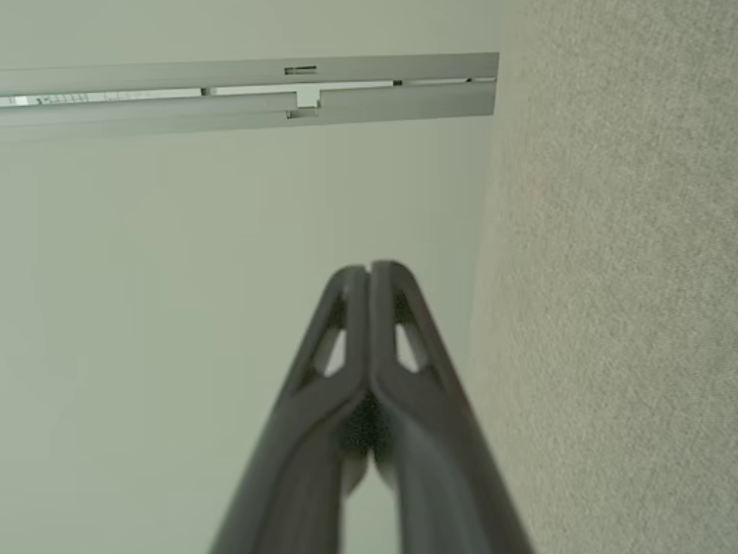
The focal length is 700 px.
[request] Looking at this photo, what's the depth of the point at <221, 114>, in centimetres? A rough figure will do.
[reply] 70
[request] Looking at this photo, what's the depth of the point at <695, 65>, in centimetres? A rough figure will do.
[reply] 21
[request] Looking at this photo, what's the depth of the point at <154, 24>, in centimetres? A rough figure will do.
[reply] 64
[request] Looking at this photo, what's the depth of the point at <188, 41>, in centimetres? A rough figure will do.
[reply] 66
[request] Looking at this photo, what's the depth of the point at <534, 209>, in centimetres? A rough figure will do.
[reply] 36
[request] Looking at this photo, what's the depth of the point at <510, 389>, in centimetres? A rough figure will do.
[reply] 42
